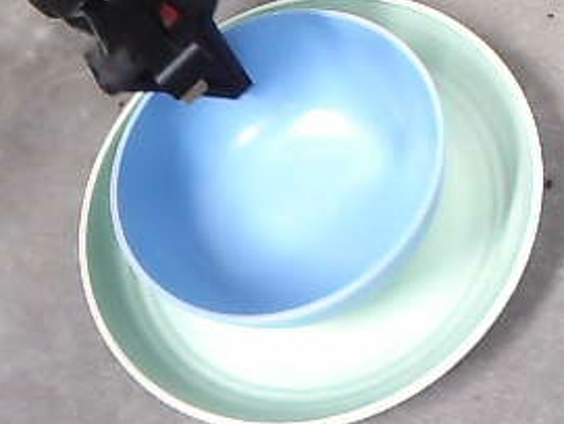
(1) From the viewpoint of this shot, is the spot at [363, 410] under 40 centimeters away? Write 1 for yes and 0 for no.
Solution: 1
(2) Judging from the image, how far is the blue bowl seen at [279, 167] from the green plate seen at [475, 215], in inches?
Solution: Roughly 3.5 inches
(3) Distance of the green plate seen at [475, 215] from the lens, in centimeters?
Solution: Roughly 38.2 centimeters
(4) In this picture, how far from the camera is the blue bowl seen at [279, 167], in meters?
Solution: Roughly 0.418 meters
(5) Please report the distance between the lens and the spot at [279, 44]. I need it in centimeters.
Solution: Roughly 39.6 centimeters
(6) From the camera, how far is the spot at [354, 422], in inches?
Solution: Roughly 14.5 inches
